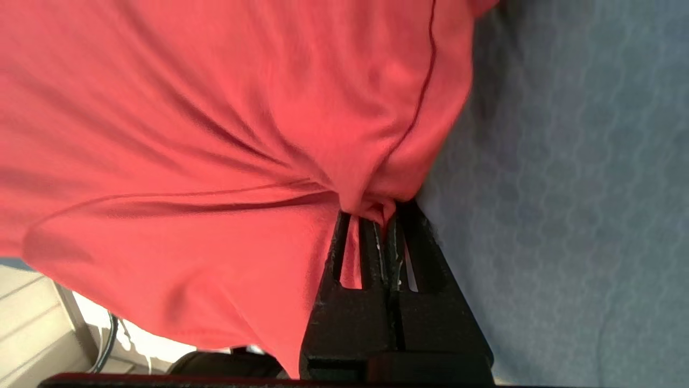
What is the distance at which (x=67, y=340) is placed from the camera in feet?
4.503

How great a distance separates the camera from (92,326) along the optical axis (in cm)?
143.5

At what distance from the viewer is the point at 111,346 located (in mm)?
1406

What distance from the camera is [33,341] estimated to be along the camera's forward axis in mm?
1277

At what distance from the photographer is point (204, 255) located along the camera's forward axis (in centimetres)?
16.1

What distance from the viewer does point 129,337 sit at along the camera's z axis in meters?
1.352

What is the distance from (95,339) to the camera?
1456mm

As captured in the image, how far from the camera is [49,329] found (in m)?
1.329
